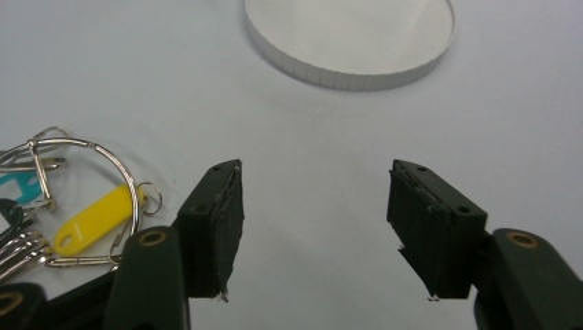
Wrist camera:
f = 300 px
### Who is nearer to the camera, the spot at [330, 315] or the spot at [502, 198]?
the spot at [330, 315]

### how much behind the yellow tag at [94, 220] is the spot at [73, 120]
around 3.7 centimeters

### is the spot at [348, 305] closer than 8.7 centimeters to the camera
Answer yes or no.
no

### depth of the spot at [278, 70]
around 21.6 centimeters

